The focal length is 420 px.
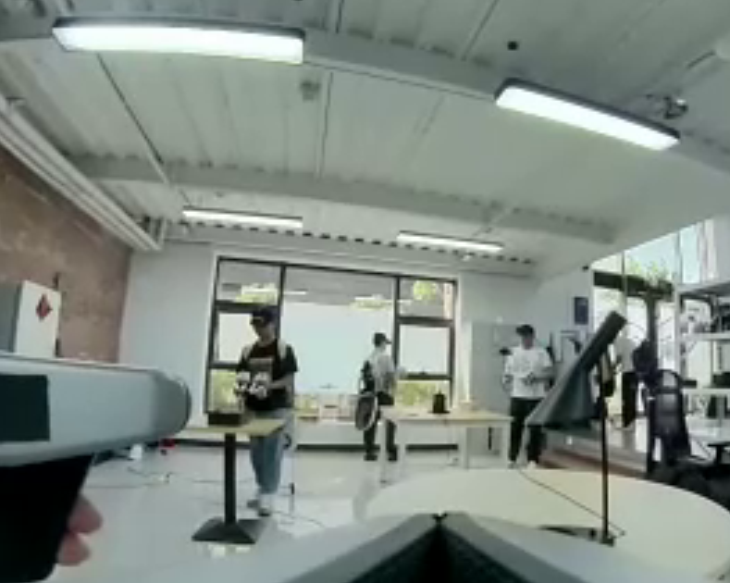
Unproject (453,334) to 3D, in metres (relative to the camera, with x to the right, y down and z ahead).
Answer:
(0.975, 0.477, 4.527)

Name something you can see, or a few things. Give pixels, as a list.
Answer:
- lamp [592,378]

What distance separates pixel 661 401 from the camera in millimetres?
1960

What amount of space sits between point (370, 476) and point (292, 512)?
3.623 ft

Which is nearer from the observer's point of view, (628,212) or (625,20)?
(625,20)

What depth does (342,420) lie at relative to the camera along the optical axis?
14.757ft

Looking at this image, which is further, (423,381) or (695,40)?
(423,381)

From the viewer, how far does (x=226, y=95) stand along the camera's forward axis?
8.159ft

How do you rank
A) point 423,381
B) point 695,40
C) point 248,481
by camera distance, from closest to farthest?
point 695,40 → point 248,481 → point 423,381

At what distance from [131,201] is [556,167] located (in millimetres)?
4080

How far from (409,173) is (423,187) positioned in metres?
0.277

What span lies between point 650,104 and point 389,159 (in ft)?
5.995

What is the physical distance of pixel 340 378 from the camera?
4578 mm

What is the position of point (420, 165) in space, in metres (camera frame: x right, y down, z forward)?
(0.406, -0.973, 3.126)

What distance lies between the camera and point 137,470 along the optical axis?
3.346 m

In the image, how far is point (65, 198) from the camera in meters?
3.438

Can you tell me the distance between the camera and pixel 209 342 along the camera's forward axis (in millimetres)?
4651

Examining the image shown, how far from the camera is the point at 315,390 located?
179.48 inches
